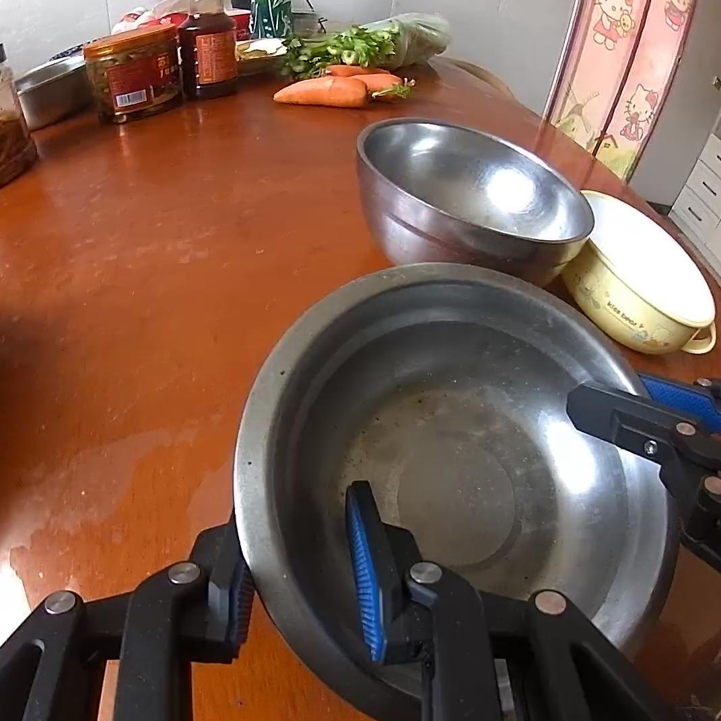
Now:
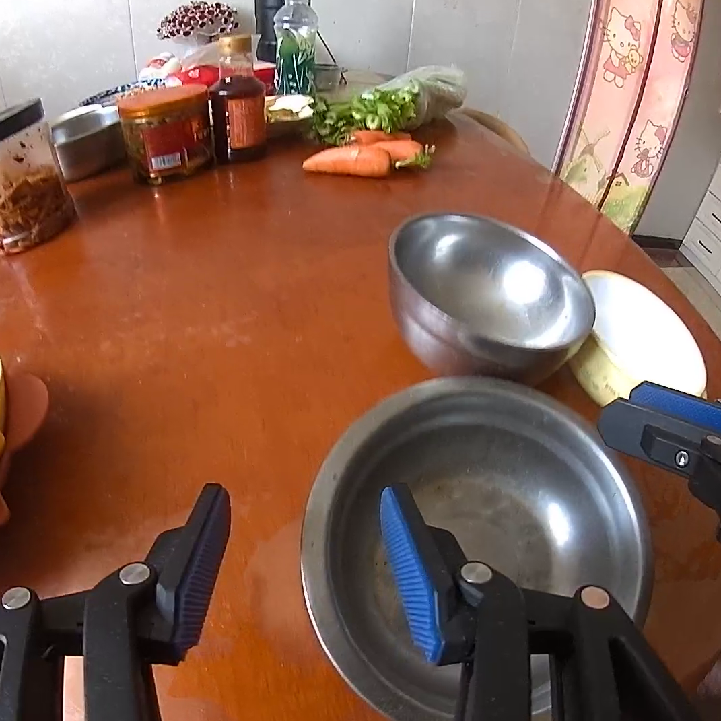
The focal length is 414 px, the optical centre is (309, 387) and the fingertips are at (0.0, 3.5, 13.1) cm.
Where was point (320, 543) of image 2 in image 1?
[260, 461]
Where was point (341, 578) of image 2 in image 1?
[293, 508]
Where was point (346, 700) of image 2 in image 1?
[311, 673]
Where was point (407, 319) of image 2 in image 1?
[381, 217]
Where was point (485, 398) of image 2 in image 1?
[475, 289]
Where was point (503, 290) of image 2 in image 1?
[489, 200]
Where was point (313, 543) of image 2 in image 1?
[251, 461]
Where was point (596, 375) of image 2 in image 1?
[597, 292]
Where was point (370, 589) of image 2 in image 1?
[331, 530]
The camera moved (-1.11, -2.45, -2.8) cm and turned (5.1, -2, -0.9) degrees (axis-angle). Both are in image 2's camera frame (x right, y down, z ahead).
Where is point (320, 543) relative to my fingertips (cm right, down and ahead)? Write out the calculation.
Match in image 1: (260, 461)
Lens distortion: too large to triangulate
Depth ≈ 12.9 cm
Right of the camera ≈ 0.4 cm
Down from the camera ≈ 5.1 cm
From the fingertips = (right, down, depth) - fingertips = (0.4, 5.1, 12.9) - (0.0, 3.5, 13.1) = (0.4, 1.6, -0.2) cm
Would closing now pinch that exact spot? maybe
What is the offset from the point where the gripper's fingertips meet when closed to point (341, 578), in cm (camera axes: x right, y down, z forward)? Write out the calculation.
Match in image 1: (293, 508)
Lens distortion: too large to triangulate
Depth ≈ 13.3 cm
Right of the camera ≈ 1.1 cm
Down from the camera ≈ 6.6 cm
From the fingertips = (right, down, depth) - fingertips = (1.1, 6.6, 13.3) - (0.0, 3.5, 13.1) = (1.1, 3.1, 0.2) cm
Would closing now pinch that exact spot? no
